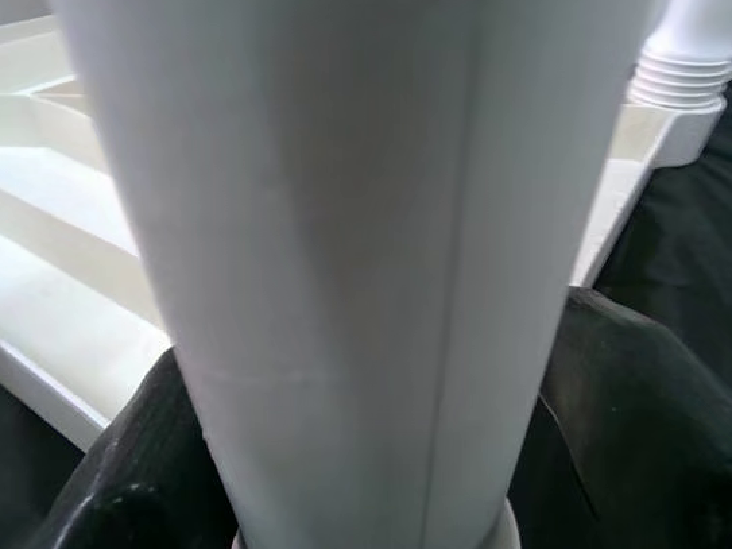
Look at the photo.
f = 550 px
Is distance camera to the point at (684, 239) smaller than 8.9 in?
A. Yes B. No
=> B.
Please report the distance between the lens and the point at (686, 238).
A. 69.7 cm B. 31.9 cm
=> B.
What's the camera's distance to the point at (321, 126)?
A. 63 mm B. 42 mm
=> B.
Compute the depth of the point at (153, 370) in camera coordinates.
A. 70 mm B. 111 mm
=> A.
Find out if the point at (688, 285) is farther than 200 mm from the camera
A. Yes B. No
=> A.
